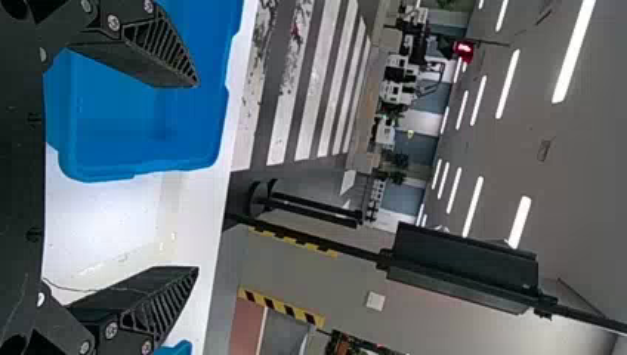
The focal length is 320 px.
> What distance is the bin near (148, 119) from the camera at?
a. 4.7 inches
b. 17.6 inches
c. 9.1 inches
b. 17.6 inches
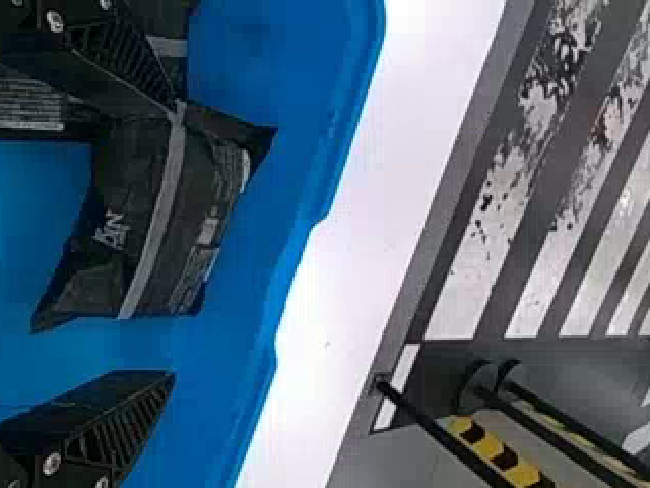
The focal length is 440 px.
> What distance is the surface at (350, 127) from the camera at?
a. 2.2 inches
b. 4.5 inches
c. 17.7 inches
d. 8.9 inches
d. 8.9 inches
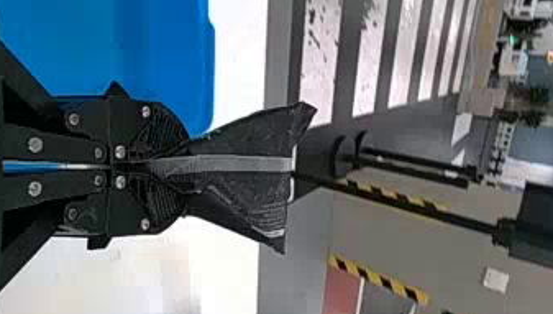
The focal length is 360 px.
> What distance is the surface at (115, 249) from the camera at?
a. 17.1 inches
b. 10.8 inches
a. 17.1 inches
